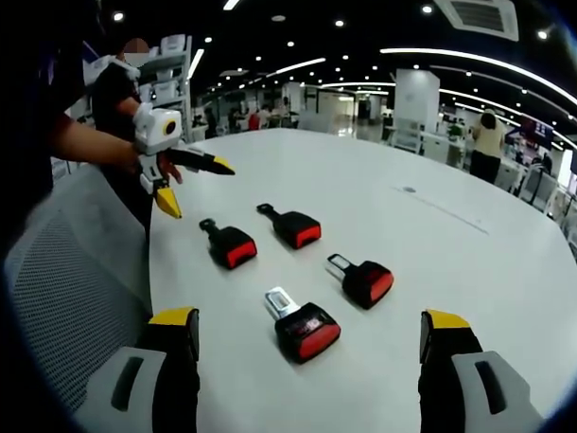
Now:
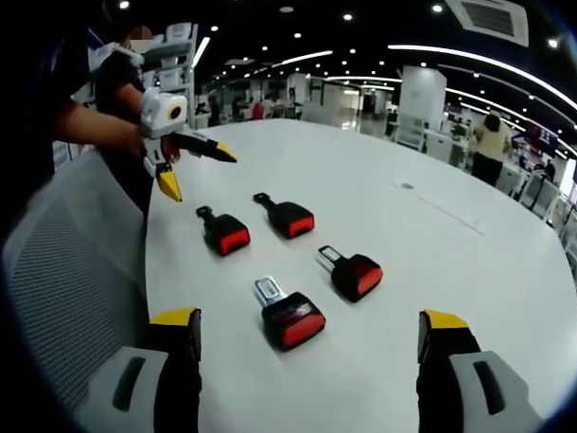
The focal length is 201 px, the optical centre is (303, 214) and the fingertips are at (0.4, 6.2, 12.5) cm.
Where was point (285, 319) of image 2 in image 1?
[300, 331]
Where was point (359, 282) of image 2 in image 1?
[371, 289]
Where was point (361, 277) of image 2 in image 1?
[373, 283]
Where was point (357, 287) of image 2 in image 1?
[369, 294]
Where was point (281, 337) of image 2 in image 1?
[297, 350]
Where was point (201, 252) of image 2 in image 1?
[207, 266]
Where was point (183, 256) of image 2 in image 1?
[187, 271]
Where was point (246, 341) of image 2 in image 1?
[259, 355]
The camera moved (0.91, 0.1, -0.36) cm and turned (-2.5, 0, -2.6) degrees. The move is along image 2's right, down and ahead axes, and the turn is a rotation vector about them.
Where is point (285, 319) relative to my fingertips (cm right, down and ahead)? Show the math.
In image 1: (300, 331)
Lens distortion: too large to triangulate
Estimated depth ≈ 16.4 cm
Right of the camera ≈ -1.6 cm
Down from the camera ≈ 9.5 cm
Offset = (right, down, depth) - fingertips = (-1.6, 9.5, 16.4) - (0.4, 6.2, 12.5) = (-2.0, 3.3, 3.9) cm
Between the fingers? no
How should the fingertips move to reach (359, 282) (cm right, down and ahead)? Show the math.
In image 1: (371, 289)
Lens distortion: small
Without the rotation = (371, 289) rotated by (2.5, 0, 2.6) degrees = (367, 282)
Parallax in x = 367 - 359 = 8 px, too small to triangulate
Estimated depth ≈ 20.4 cm
Right of the camera ≈ 6.1 cm
Down from the camera ≈ 7.4 cm
Offset = (right, down, depth) - fingertips = (6.1, 7.4, 20.4) - (0.4, 6.2, 12.5) = (5.7, 1.2, 7.9) cm
Between the fingers? no
